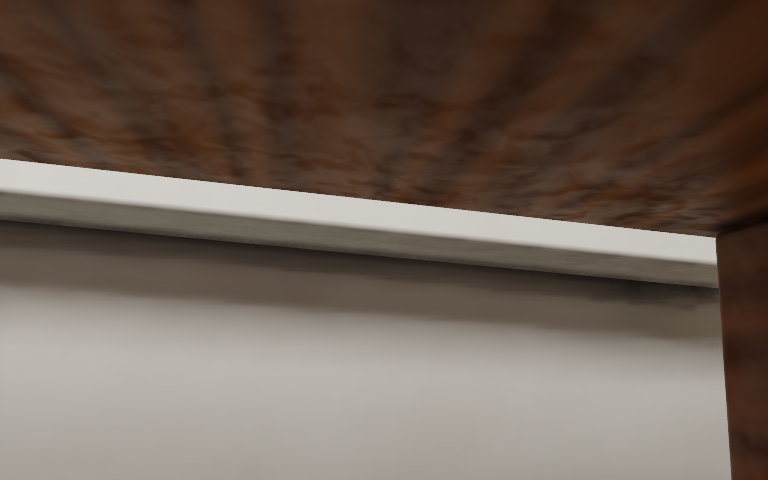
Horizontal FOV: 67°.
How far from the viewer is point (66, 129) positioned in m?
0.324

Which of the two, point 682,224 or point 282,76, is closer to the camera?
point 282,76

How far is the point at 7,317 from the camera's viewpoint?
2.020 ft

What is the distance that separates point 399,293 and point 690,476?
0.426 metres

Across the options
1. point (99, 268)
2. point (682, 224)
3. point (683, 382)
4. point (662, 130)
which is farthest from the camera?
point (683, 382)

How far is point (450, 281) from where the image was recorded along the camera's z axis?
711 mm

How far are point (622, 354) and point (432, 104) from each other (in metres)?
0.580

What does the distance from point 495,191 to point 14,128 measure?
0.956ft

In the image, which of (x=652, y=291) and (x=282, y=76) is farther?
(x=652, y=291)

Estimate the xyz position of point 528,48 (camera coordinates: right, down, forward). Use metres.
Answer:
(0.054, -0.072, 0.216)

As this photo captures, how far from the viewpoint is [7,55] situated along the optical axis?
0.808 feet

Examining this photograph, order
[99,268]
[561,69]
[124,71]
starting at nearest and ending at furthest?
1. [561,69]
2. [124,71]
3. [99,268]

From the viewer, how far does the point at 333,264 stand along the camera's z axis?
690 mm

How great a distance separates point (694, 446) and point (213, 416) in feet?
1.921

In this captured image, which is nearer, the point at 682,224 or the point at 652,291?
the point at 682,224

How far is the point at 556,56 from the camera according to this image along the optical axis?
221 millimetres

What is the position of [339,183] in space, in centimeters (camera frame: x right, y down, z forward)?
(-3.0, -3.8, 38.9)

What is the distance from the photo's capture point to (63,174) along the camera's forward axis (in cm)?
54.1

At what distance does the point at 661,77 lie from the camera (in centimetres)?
23.1

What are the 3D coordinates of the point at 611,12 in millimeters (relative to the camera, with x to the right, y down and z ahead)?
(76, -76, 193)

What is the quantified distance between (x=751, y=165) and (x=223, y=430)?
550 mm

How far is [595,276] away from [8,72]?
0.669 m

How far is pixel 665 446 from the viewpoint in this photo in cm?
71.5
